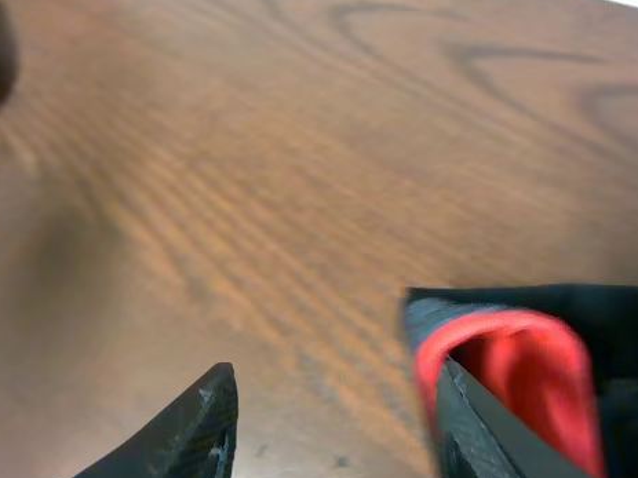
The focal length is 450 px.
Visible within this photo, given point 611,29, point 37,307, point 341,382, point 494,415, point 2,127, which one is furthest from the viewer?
point 2,127

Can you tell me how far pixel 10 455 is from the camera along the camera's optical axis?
0.773ft

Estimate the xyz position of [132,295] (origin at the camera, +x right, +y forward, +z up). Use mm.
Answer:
(-111, 270, -34)

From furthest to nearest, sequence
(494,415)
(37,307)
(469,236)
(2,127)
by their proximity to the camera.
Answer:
(2,127) → (37,307) → (469,236) → (494,415)

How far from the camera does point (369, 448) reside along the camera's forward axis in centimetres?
20.6

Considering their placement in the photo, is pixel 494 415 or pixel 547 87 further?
pixel 547 87

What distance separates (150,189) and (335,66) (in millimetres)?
162

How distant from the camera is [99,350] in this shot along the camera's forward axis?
25.6cm

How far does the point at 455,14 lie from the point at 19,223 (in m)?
0.356

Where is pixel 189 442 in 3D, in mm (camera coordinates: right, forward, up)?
(-19, 66, -30)

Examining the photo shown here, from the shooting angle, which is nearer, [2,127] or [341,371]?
[341,371]

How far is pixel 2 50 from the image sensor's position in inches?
16.90

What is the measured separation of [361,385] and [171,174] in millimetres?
193

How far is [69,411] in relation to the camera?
0.792 feet

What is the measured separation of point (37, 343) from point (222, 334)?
11.3 cm

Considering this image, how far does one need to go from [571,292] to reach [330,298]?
0.124m

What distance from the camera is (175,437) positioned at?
66mm

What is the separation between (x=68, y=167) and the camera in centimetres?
33.4

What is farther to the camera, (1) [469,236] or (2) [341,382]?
(1) [469,236]

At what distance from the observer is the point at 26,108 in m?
0.379

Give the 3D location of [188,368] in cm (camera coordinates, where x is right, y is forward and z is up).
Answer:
(-7.0, 24.2, -6.9)

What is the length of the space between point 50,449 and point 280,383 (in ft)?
0.405

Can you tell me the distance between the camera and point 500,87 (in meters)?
0.298
